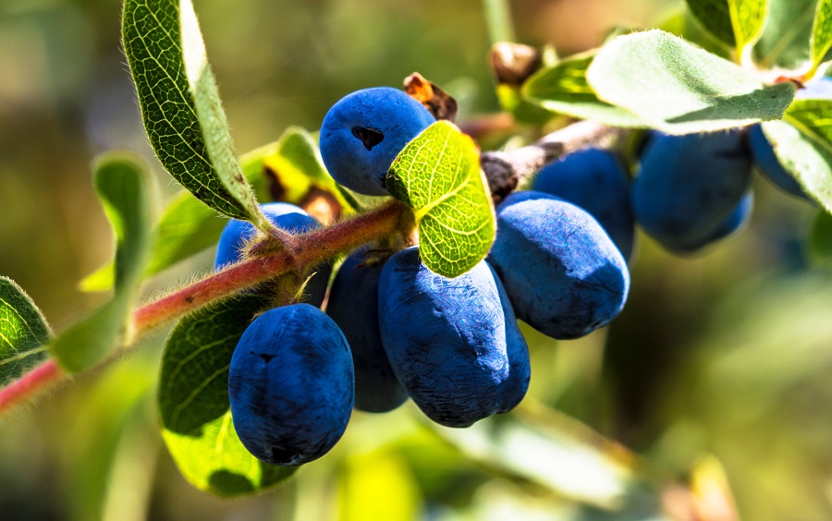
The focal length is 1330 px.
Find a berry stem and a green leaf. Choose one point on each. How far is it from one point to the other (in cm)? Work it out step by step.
Berry stem: at (541, 154), depth ≈ 14.5 cm
Green leaf: at (208, 225), depth ≈ 15.9 cm
Gap in the image plane ≈ 3.9 cm
Depth gap = 15.9 - 14.5 = 1.4 cm
Total distance = √(gap in the image plane² + depth gap²) = √(3.9² + 1.4²) = 4.1 cm
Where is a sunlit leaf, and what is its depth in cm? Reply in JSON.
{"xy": [127, 265], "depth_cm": 11.2}
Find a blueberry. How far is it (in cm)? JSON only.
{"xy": [452, 341], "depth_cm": 12.4}
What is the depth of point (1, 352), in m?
0.124
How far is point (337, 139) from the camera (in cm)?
13.0
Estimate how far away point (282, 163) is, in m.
0.152
